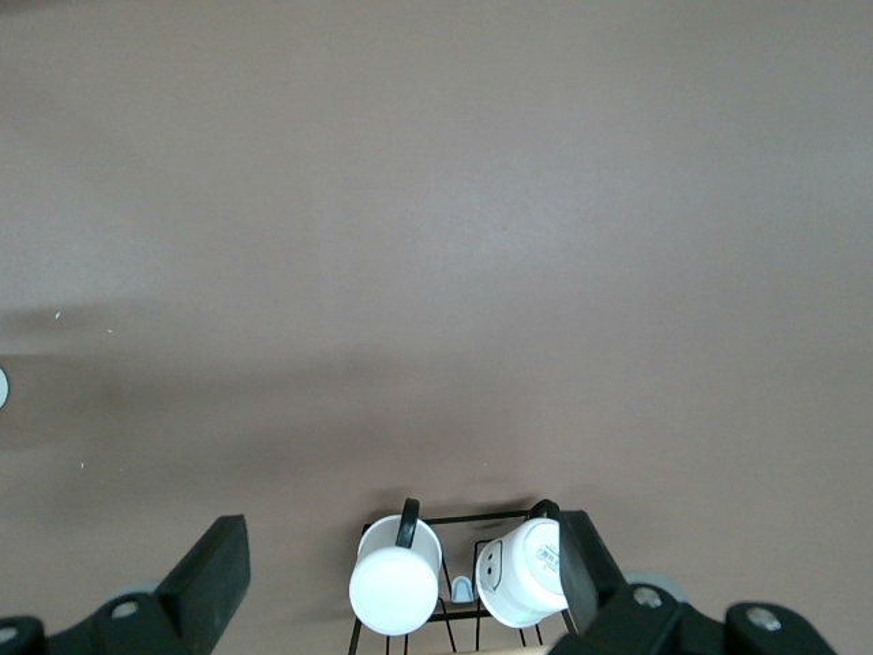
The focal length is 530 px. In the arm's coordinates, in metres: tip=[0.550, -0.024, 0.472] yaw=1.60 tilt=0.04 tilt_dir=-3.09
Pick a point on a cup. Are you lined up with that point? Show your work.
Cup: at (396, 576)
Spot straight below the gripper: (427, 349)
Gap right in the image ≈ -0.030 m
Gap up in the image ≈ -0.204 m
Image right, in the arm's axes = (cos(yaw), sin(yaw)) = (cos(1.60), sin(1.60)) = (-0.029, 1.000)
Image up, in the arm's axes = (-sin(yaw), cos(yaw)) = (-1.000, -0.029)
Move = gap right * image right + gap up * image up = -0.030 * (-0.029, 1.000) + (-0.204) * (-1.000, -0.029) = (0.205, -0.024) m
New position = tip + move = (0.550, -0.024) + (0.205, -0.024) = (0.755, -0.048) m
Distance to move = sqrt(0.205^2 + (-0.024)^2) = 0.206 m
Lined up (within 0.02 m)? 0.206 >= 0.02, so no
